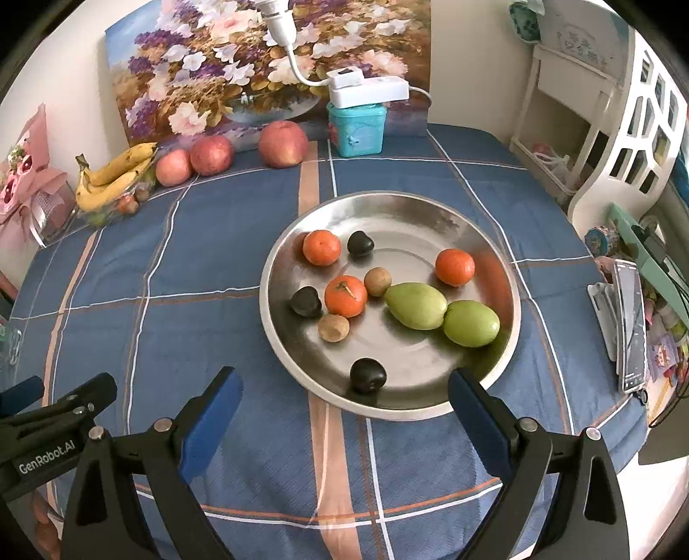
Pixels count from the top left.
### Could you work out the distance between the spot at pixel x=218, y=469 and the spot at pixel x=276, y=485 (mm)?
51 mm

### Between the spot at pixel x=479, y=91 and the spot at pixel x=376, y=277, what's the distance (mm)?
542 mm

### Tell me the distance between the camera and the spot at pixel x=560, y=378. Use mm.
190 mm

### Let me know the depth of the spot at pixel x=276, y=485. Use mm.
160 mm

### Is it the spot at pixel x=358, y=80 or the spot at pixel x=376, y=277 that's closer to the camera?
the spot at pixel x=376, y=277

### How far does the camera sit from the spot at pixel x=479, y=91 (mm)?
399 mm

